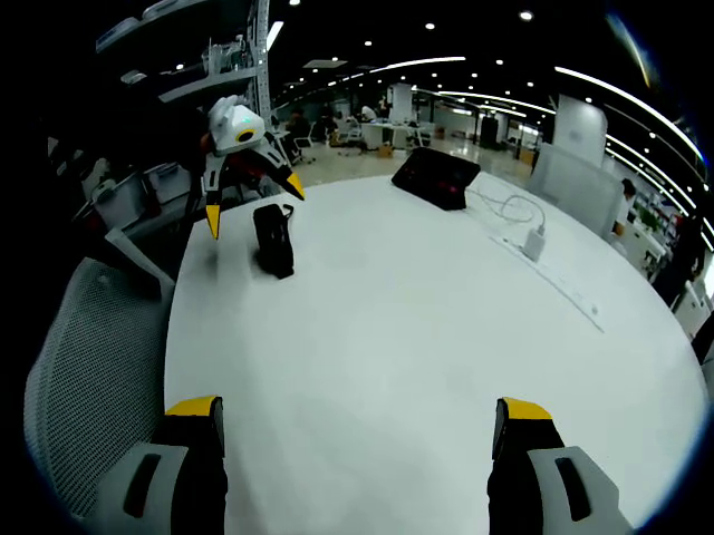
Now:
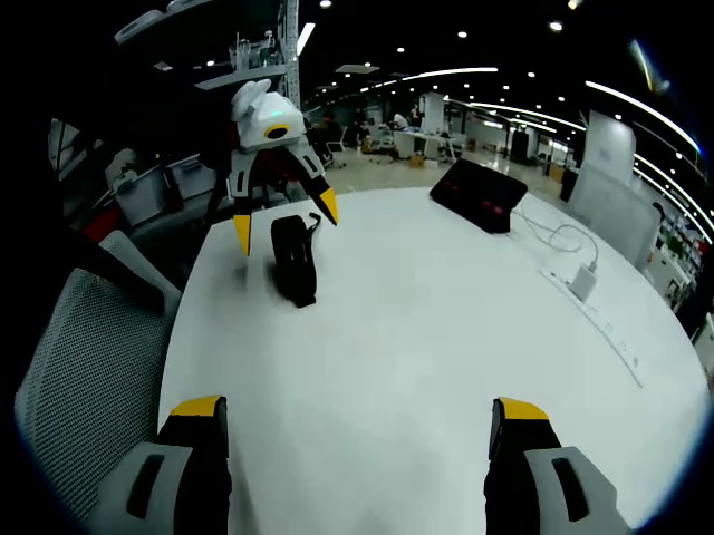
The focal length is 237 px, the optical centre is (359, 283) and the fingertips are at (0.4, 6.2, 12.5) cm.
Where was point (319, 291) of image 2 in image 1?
[296, 268]
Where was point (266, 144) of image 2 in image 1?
[235, 147]
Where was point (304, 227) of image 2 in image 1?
[281, 214]
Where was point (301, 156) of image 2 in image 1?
[265, 153]
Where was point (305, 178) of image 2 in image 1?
[271, 169]
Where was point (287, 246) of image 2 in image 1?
[268, 228]
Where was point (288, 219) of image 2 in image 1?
[267, 207]
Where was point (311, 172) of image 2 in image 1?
[276, 163]
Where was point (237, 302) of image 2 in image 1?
[226, 286]
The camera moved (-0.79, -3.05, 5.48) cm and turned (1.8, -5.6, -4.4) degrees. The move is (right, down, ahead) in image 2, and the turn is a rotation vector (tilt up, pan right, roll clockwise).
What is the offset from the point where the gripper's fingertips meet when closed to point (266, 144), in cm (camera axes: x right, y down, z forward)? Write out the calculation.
In image 1: (235, 147)
Lens distortion: too large to triangulate
Estimated depth ≈ 22.3 cm
Right of the camera ≈ -10.8 cm
Down from the camera ≈ -16.1 cm
Offset = (right, down, depth) − fingertips = (-10.8, -16.1, 22.3) − (0.4, 6.2, 12.5) = (-11.2, -22.3, 9.8) cm
Between the fingers? no
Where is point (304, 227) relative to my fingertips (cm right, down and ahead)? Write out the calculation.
In image 1: (281, 214)
Lens distortion: small
With the camera's turn undone = (281, 214) rotated by (-1.8, 5.6, 4.4) degrees = (311, 219)
Parallax in y = 219 − 227 = -8 px, too small to triangulate
Estimated depth ≈ 28.0 cm
Right of the camera ≈ -6.9 cm
Down from the camera ≈ -6.9 cm
Offset = (right, down, depth) − fingertips = (-6.9, -6.9, 28.0) − (0.4, 6.2, 12.5) = (-7.3, -13.1, 15.5) cm
Between the fingers? no
